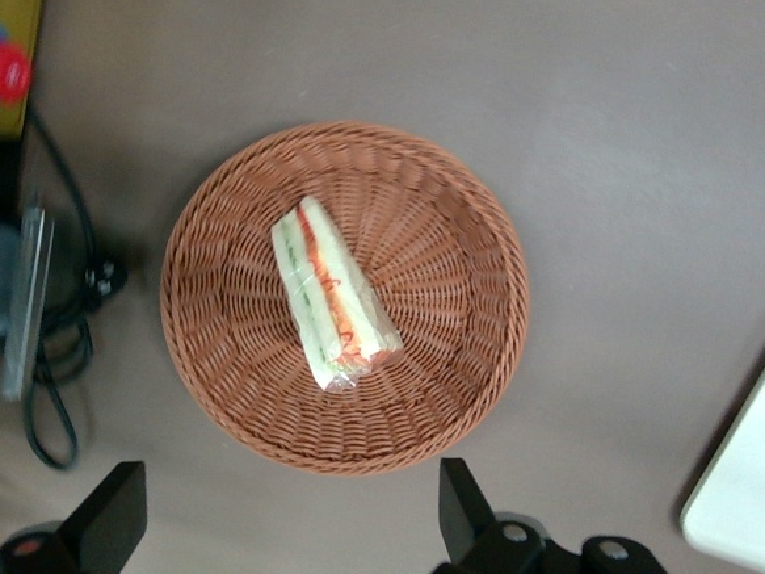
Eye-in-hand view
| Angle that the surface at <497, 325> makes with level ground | 65 degrees |
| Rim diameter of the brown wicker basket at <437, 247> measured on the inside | 27.4 centimeters |
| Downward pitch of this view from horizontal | 76 degrees |
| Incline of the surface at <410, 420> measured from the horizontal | 59 degrees |
